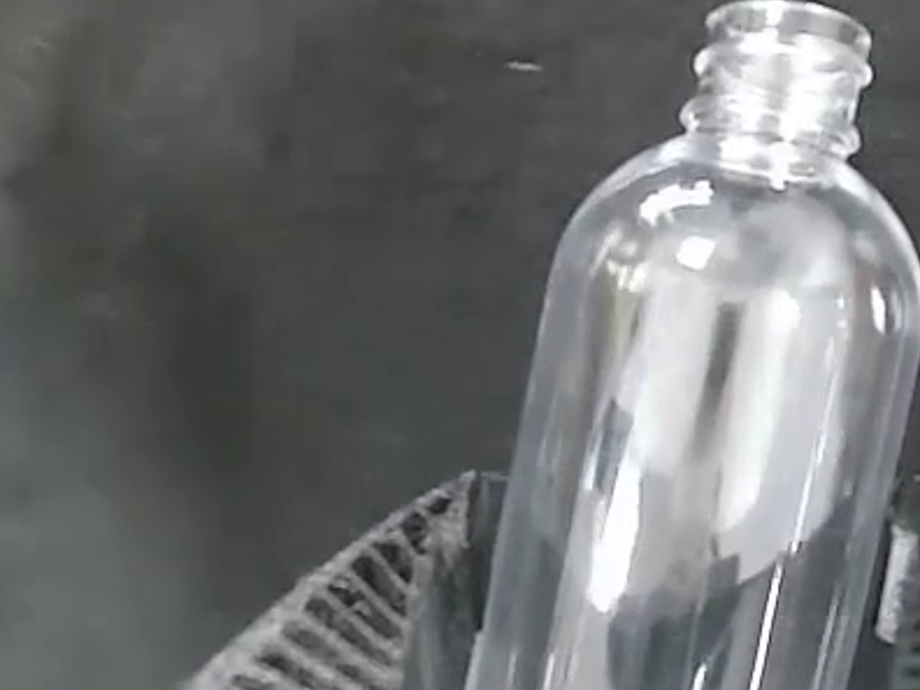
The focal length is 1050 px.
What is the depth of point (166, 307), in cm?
15.8
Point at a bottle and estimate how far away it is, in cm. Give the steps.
Position in the image: (723, 370)
Opposite edges: (515, 455), (879, 530)
Size in the image = sqrt((879 - 515)**2 + (530 - 455)**2) = 372 px
Real size ~ 4.0 cm
Distance = focal length * real size / size in the image = 1050 * 4.0 / 372 = 11.3 cm
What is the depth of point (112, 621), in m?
0.16
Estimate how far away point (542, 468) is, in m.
0.11
